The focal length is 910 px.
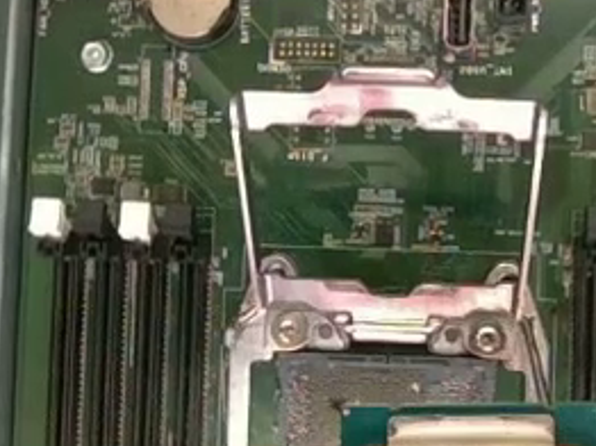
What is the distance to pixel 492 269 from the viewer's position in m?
0.21

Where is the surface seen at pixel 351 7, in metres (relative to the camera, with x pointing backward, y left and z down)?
(-0.219, -0.013, -0.053)

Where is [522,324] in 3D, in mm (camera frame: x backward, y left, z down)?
(-209, -53, 24)

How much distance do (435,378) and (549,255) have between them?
0.130ft

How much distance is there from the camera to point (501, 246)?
0.21 metres

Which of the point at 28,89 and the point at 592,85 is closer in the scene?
the point at 592,85

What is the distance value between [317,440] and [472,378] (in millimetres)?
39

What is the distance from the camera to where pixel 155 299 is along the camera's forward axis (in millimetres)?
224

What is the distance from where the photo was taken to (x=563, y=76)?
0.694 ft

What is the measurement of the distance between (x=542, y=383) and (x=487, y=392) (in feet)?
0.04

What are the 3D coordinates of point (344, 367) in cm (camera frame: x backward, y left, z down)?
(-21.5, -1.1, 3.4)

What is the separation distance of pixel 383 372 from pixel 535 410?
0.06 metres

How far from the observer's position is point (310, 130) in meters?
0.22

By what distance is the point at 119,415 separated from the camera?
0.743ft

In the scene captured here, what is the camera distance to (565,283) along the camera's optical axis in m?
0.21

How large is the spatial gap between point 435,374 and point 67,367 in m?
0.09

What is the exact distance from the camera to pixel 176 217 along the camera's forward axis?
0.693 ft

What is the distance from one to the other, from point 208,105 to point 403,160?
5.0 centimetres

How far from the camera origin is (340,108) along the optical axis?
0.715 feet
